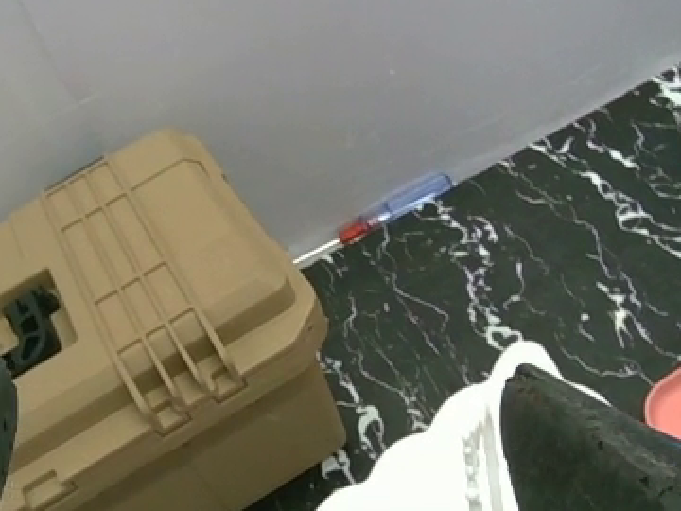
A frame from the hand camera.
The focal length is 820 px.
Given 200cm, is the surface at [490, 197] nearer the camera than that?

Yes

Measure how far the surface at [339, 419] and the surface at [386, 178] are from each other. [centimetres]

27.1cm

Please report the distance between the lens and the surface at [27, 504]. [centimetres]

45.7cm

